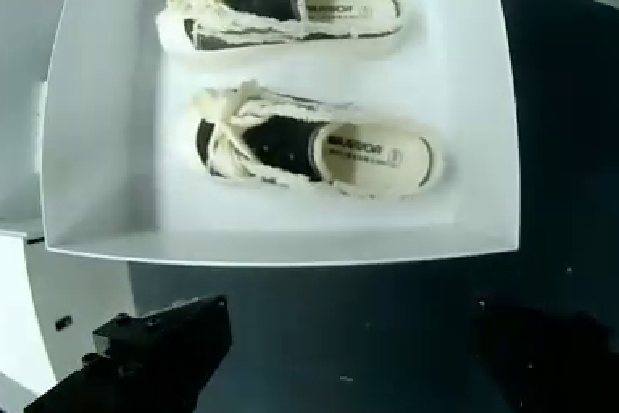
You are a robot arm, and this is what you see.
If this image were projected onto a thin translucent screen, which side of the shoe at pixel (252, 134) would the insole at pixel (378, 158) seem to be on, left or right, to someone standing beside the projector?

Right

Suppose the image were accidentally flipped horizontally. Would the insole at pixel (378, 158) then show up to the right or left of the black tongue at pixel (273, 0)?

Left

